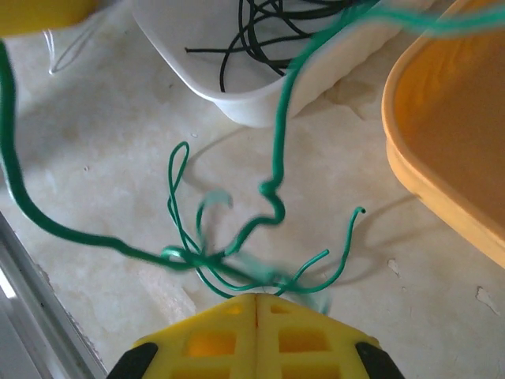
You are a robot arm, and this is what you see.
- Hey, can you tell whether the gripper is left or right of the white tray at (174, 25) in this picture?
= right
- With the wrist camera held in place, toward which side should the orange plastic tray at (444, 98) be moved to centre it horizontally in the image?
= left
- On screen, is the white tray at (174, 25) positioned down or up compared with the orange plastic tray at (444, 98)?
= up
